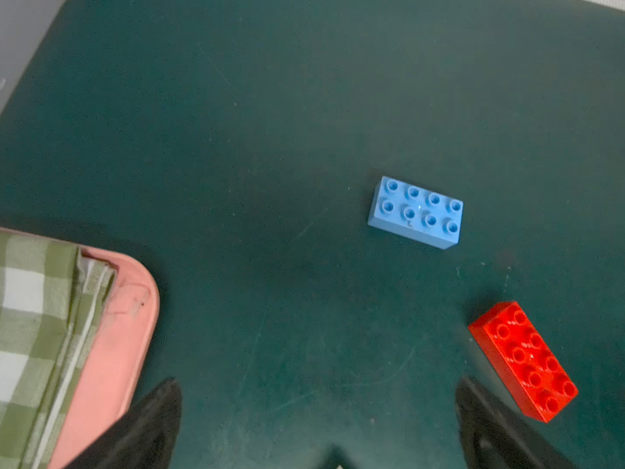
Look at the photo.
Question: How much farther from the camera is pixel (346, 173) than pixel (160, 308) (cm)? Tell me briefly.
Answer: Something like 3.7 cm.

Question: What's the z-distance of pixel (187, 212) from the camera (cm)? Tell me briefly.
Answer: About 21.8 cm from the camera.

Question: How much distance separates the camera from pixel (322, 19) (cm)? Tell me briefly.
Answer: Approximately 28.0 cm.

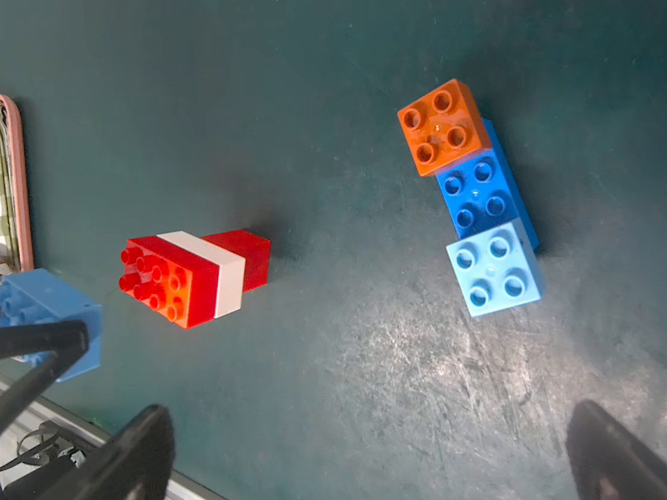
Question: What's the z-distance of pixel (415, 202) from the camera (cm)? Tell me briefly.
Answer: About 23.2 cm from the camera.

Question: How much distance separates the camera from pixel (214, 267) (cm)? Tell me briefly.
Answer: Approximately 24.6 cm.

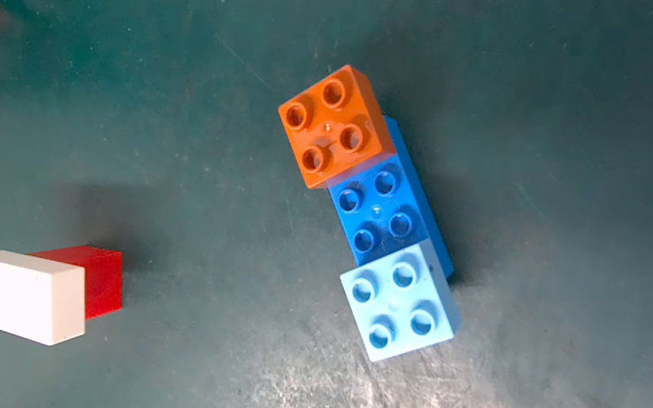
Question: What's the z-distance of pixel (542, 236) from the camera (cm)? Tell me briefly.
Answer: About 19.1 cm from the camera.

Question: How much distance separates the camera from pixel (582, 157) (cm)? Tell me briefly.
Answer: Approximately 18.6 cm.

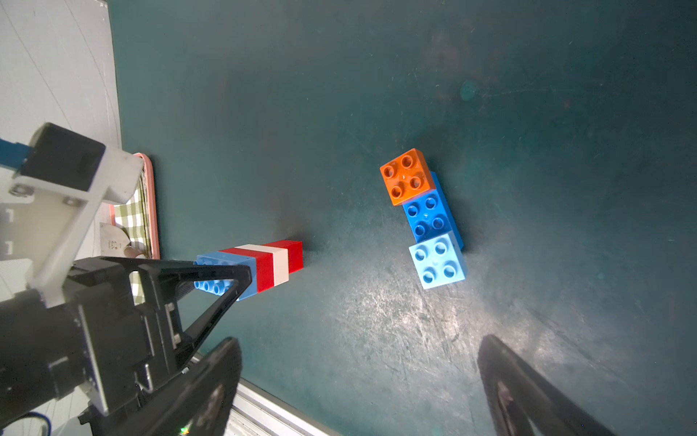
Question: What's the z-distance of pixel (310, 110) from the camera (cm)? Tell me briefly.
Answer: About 28.2 cm from the camera.

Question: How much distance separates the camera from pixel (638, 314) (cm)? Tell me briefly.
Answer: Approximately 15.6 cm.

